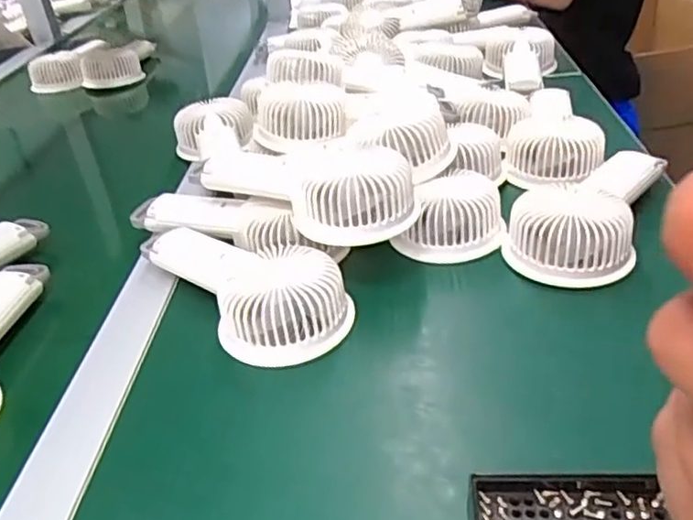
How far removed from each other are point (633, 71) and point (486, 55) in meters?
0.69

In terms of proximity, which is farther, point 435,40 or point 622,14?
point 622,14

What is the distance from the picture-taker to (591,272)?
43.4 centimetres

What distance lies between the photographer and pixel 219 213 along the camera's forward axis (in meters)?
0.51

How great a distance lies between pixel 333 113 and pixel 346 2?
52.6cm

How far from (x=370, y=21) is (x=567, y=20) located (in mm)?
502

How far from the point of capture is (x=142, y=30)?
1860 millimetres

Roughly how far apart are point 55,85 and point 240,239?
602 millimetres

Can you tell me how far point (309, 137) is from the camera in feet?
1.83

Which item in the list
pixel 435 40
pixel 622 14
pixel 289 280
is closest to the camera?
pixel 289 280

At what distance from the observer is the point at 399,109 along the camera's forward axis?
23.52 inches

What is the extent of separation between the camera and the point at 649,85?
5.358 feet

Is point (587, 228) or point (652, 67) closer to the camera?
point (587, 228)

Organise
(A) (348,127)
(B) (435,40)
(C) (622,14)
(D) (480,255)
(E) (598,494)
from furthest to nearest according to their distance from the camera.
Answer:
(C) (622,14) > (B) (435,40) > (A) (348,127) > (D) (480,255) > (E) (598,494)

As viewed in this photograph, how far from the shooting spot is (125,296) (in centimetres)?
49.4

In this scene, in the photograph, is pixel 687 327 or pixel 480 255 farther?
pixel 480 255

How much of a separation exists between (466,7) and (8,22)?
2.574 ft

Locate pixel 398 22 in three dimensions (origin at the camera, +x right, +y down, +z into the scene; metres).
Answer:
(0.068, -0.312, 0.848)

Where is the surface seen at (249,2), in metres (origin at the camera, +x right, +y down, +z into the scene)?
(-0.374, -0.992, 2.489)

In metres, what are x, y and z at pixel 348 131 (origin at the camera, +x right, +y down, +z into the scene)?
(0.002, -0.110, 0.554)

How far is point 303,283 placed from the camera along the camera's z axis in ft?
1.37

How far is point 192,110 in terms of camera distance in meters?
0.67

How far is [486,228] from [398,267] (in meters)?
0.07
